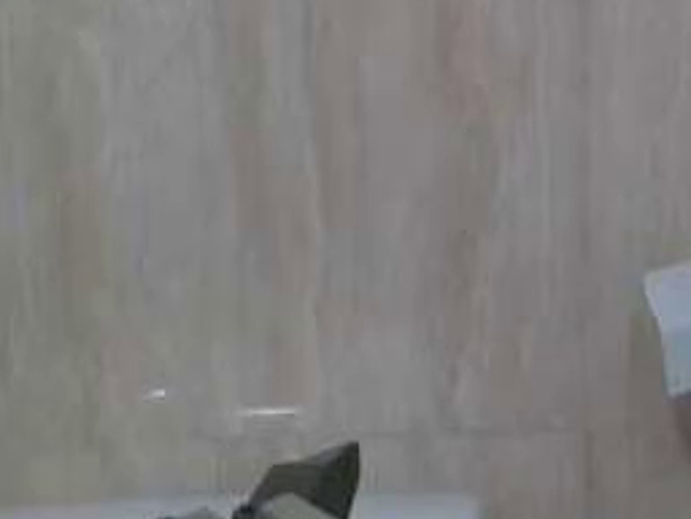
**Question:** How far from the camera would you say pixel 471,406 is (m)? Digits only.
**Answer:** 0.717

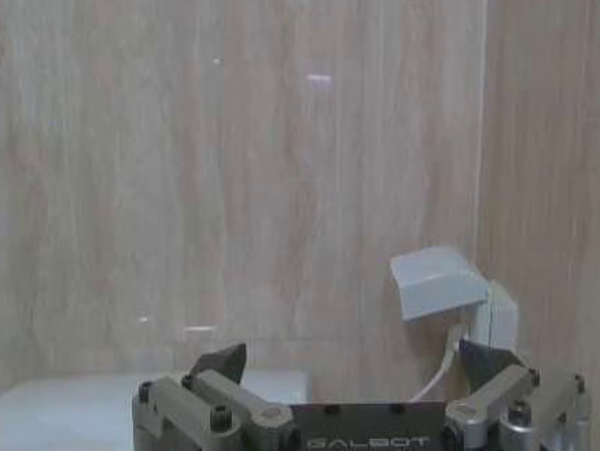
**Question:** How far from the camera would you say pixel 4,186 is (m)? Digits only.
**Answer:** 0.701

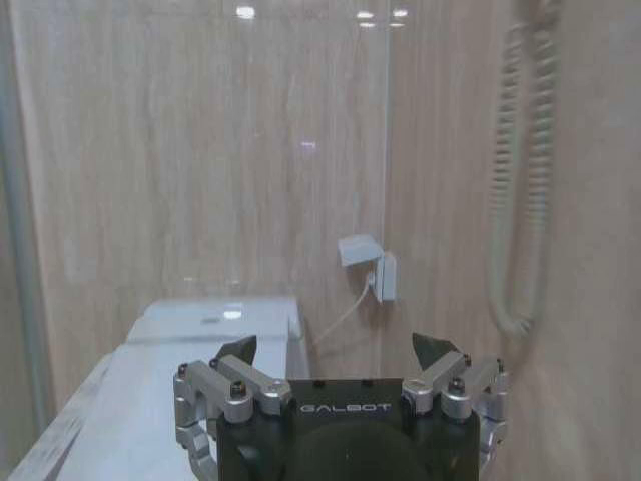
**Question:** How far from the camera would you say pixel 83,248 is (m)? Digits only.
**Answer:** 1.009

